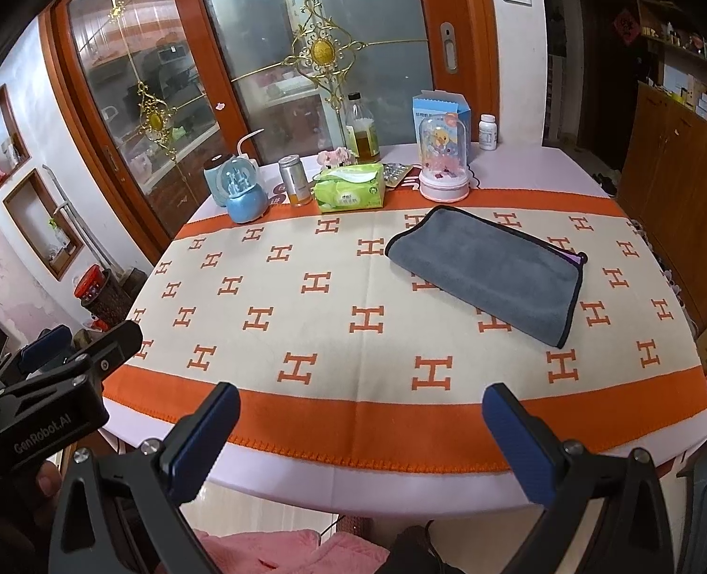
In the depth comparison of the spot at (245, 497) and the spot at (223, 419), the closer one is the spot at (223, 419).
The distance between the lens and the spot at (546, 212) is 0.482 m.
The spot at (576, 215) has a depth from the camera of 0.461 m.
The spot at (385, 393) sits 0.323 m from the camera.
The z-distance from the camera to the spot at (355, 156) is 0.669 m.
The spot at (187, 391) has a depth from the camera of 0.372 m.
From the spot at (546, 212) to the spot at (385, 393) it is 0.484 m.
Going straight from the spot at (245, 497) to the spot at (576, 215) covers 1.388 m.
